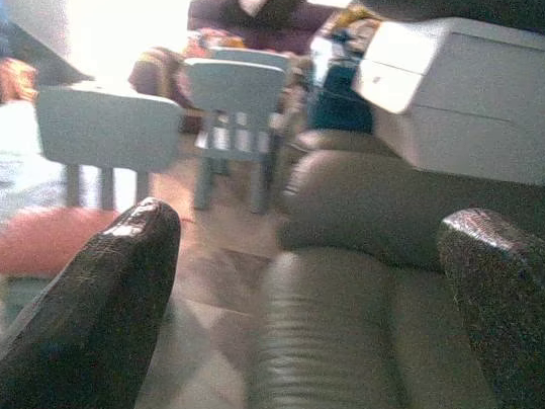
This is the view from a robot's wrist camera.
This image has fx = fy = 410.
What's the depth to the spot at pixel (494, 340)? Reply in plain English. Roughly 78 millimetres from the viewpoint.
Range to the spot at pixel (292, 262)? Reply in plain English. Maybe 834 millimetres.
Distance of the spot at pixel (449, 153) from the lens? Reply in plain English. It's about 898 millimetres away.
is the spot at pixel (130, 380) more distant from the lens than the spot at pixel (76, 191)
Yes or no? no
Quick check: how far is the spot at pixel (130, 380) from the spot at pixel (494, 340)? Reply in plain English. It comes to 68 millimetres.
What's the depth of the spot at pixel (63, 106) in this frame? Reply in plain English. Roughly 1015 millimetres from the viewpoint.
